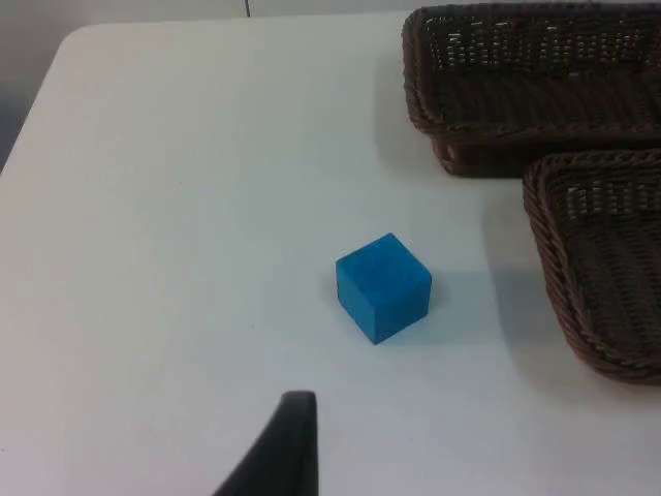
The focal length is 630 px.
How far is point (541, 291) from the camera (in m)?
0.478
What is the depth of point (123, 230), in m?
0.533
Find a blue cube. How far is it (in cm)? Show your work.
Pixel: (384, 284)
Opposite edges: (362, 248), (407, 326)
Apparent size = √((407 − 362)² + (326 − 248)²) = 90 px
Real size ≈ 6.5 cm
Distance from the camera = focal length × real size / apparent size = 630 × 6.5 / 90 = 45.5 cm
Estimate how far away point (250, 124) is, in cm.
61.9
